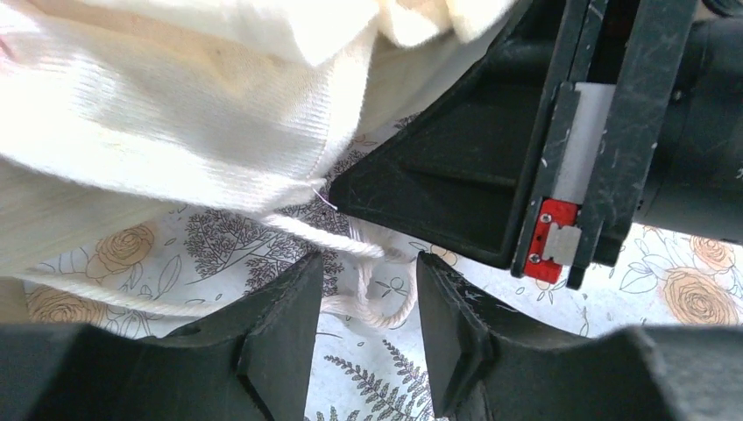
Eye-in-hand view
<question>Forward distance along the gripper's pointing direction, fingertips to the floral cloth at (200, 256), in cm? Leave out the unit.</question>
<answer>2.6</answer>
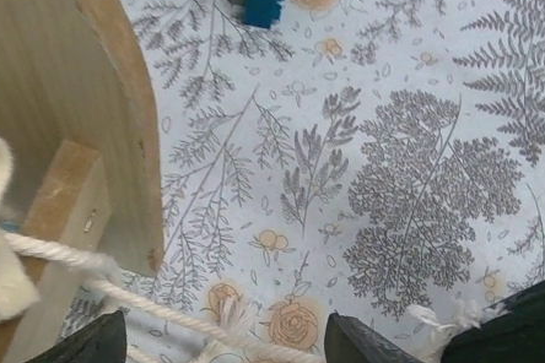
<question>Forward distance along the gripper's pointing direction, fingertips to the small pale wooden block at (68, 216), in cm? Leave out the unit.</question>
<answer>3.1</answer>
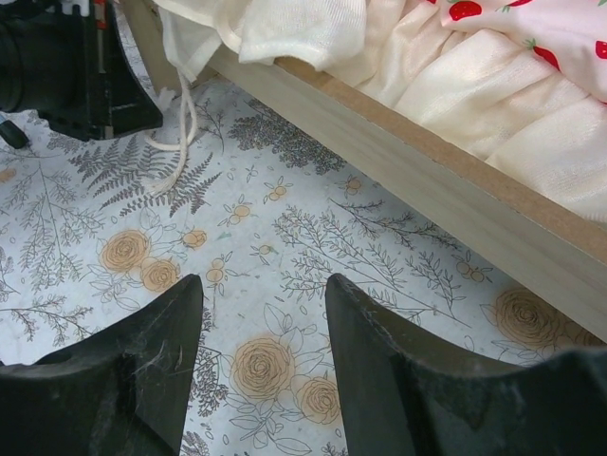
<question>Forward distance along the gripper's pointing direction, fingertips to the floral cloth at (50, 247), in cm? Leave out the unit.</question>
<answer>12.6</answer>
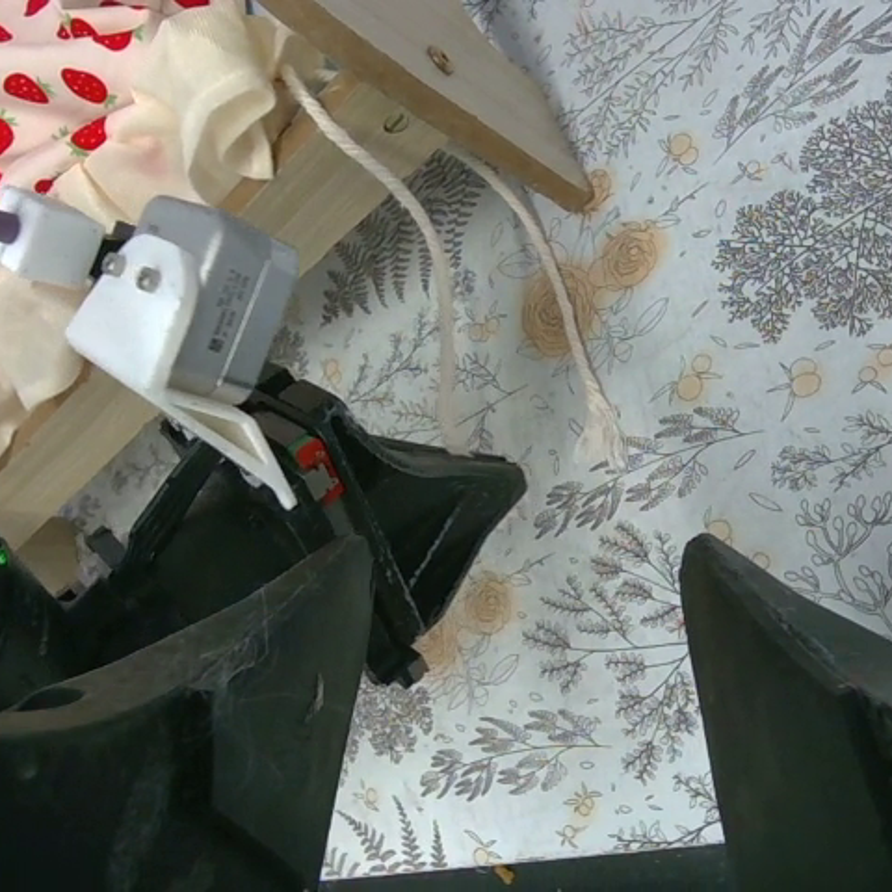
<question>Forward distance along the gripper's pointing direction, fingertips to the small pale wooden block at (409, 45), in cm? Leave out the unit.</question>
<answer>20.6</answer>
